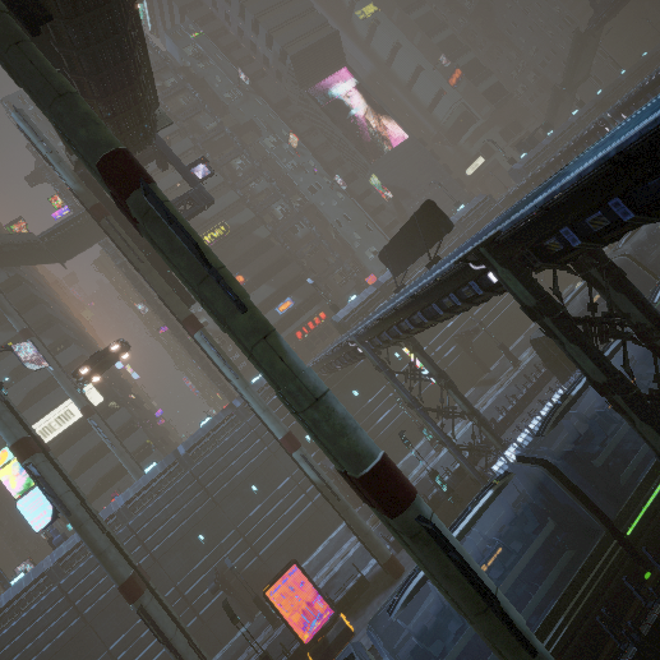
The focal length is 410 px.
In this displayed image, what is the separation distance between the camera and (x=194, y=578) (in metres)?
31.9

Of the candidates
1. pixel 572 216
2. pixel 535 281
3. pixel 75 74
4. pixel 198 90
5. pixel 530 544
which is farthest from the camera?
pixel 198 90

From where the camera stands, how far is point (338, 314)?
40.5 meters

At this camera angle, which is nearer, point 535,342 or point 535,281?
point 535,281

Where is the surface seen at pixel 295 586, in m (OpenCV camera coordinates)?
(-2.76, 19.62, 31.72)

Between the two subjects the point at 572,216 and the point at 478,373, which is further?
the point at 478,373

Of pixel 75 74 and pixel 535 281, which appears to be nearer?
pixel 535 281

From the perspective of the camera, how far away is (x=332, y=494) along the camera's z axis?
23612mm

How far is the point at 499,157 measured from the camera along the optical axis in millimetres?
74504

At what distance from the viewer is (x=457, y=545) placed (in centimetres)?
891

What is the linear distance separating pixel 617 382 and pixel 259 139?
179ft

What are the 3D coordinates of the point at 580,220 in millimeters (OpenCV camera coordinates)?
(5874, -2618, 10020)

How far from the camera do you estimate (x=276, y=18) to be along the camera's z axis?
182 ft

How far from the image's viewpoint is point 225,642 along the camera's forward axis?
31.7 metres

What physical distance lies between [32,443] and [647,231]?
40.9m

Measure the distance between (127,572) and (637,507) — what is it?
22.3m

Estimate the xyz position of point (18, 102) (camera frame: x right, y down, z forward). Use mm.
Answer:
(-38596, -28155, 47345)

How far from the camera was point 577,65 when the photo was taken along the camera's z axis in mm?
56545

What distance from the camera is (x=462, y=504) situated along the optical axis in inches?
1000

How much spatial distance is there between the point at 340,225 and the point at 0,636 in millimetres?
52037

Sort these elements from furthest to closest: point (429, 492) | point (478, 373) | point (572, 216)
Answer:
point (478, 373) > point (429, 492) > point (572, 216)

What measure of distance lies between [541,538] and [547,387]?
61.6 ft

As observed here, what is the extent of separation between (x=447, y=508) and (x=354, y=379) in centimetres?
1484
